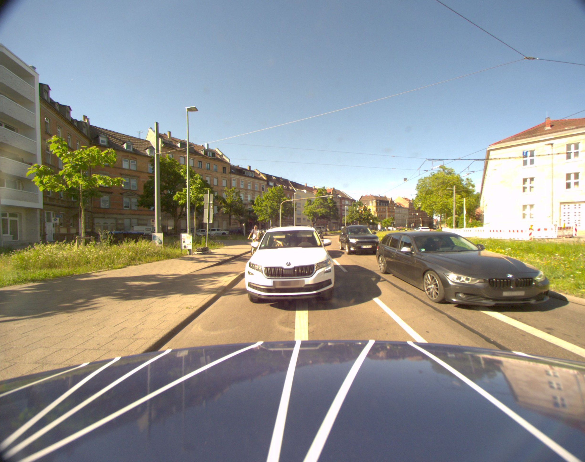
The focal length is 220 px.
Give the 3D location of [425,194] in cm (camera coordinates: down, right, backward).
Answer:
(-1024, 3804, -6014)

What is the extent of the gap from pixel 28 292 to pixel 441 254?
1079cm

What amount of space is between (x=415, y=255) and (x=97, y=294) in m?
8.17

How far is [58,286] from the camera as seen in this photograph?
6.15 m

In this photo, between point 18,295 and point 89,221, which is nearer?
point 18,295

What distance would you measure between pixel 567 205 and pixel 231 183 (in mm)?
59566

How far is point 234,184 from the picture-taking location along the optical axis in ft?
192

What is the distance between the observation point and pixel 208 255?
13.5m

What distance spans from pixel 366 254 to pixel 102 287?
1199 cm

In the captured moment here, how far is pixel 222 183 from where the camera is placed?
55146 millimetres

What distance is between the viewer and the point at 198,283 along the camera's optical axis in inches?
267

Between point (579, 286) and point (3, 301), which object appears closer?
point (579, 286)

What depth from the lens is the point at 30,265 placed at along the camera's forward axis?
8002mm

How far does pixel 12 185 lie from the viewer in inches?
934

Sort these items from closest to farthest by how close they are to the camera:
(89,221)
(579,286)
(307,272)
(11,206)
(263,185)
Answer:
(307,272), (579,286), (11,206), (89,221), (263,185)

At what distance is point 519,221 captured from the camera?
27854 mm

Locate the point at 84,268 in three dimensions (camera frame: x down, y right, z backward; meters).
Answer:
(1.36, -7.40, -7.99)

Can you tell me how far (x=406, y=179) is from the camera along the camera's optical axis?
63.2 feet

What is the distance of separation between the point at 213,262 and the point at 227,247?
8.00 meters

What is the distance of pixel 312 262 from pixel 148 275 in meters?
6.51

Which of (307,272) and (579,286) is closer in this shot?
(307,272)

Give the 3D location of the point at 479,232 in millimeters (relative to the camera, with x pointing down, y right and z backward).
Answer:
(166, 20677, -23086)

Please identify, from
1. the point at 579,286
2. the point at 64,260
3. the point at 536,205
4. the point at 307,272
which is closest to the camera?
the point at 307,272
